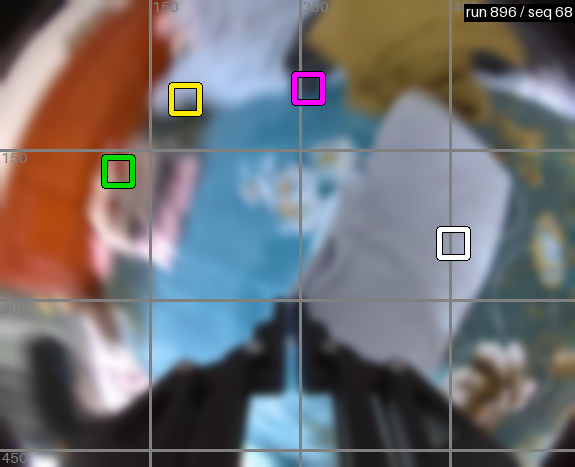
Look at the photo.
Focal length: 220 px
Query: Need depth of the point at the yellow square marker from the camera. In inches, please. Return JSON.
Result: {"answer_in": 18}
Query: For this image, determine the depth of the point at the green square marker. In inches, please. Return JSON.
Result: {"answer_in": 11}
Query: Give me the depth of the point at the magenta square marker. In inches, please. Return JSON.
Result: {"answer_in": 12}
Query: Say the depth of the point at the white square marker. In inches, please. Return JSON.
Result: {"answer_in": 7}
